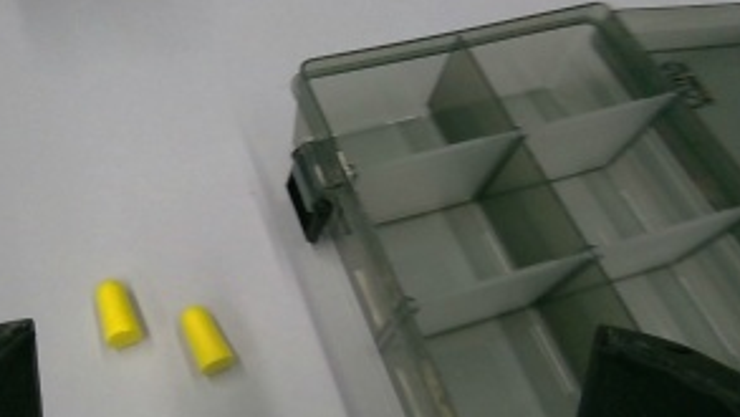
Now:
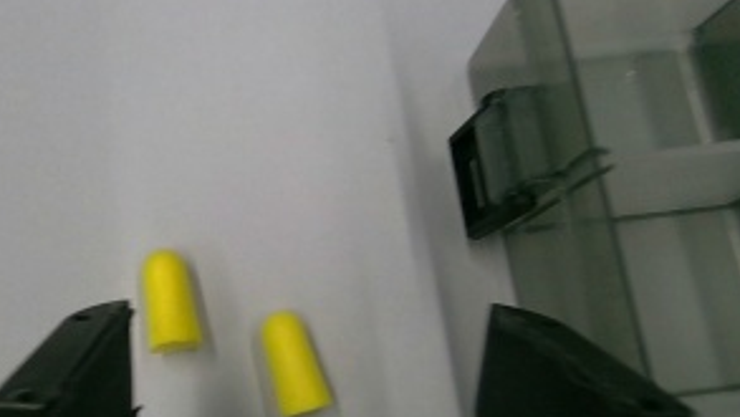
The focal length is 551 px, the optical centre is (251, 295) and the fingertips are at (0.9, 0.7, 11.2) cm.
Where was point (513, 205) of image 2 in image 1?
[319, 212]
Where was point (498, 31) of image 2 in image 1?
[296, 118]
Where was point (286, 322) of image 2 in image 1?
[196, 312]
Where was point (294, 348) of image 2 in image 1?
[202, 323]
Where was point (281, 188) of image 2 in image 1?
[184, 231]
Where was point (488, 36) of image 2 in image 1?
[295, 123]
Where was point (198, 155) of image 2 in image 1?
[125, 217]
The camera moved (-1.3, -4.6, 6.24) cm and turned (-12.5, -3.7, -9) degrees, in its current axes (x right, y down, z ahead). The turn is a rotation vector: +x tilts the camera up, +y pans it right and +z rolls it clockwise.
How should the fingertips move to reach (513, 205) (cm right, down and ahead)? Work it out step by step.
Same point in image 1: (319, 212)
Lens distortion: small
Corrected for the turn = (319, 212) rotated by (12.5, 3.7, 9) degrees = (383, 97)
Disparity in x = 383 - 513 = -130 px
Pixels from centre = 383 - 251 = 132 px
Depth = (focal length * move right - pixels from centre * move ahead) / disparity = (551 * (-1.3) - 132 * 6.24) / (-130) = (-716.3 - 823.68) / (-130) = -1539.98 / (-130) = 11.8 cm
Right of the camera = (x - centre x) * depth / focal length = (513 - 251) * 11.8 / 551 = 5.6 cm
Down from the camera = (y - centre y) * depth / focal length = (205 - 295) * 11.8 / 551 = -1.9 cm
Offset = (right, down, depth) - fingertips = (5.6, -1.9, 11.8) - (0.9, 0.7, 11.2) = (4.7, -2.6, 0.6) cm
Would closing now pinch that exact spot? no
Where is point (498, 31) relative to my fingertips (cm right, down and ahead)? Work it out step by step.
Same point in image 1: (296, 118)
Lens distortion: small
Corrected for the turn = (296, 118) rotated by (12.5, 3.7, 9) degrees = (379, -15)
Disparity in x = 379 - 498 = -119 px
Pixels from centre = 379 - 251 = 128 px
Depth = (focal length * move right - pixels from centre * move ahead) / disparity = (551 * (-1.3) - 128 * 6.24) / (-119) = (-716.3 - 798.72) / (-119) = -1515.02 / (-119) = 12.7 cm
Right of the camera = (x - centre x) * depth / focal length = (498 - 251) * 12.7 / 551 = 5.7 cm
Down from the camera = (y - centre y) * depth / focal length = (31 - 295) * 12.7 / 551 = -6.1 cm
Offset = (right, down, depth) - fingertips = (5.7, -6.1, 12.7) - (0.9, 0.7, 11.2) = (4.8, -6.8, 1.5) cm
Would closing now pinch that exact spot? no
